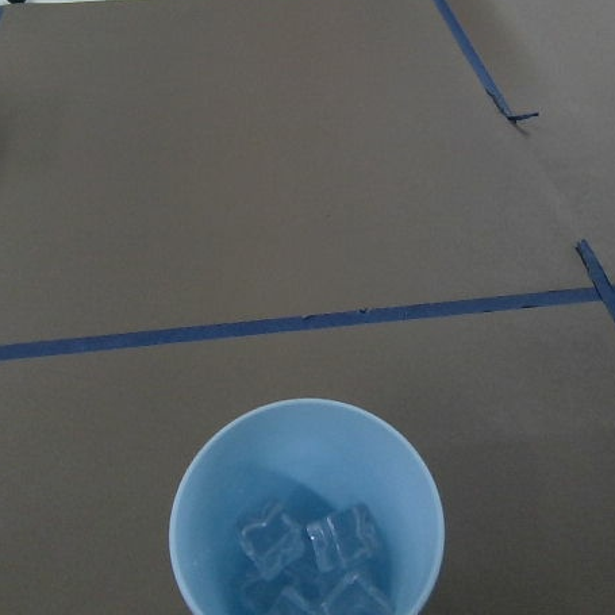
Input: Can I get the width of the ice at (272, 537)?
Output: 1.9 centimeters
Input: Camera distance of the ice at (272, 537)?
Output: 21.6 centimeters
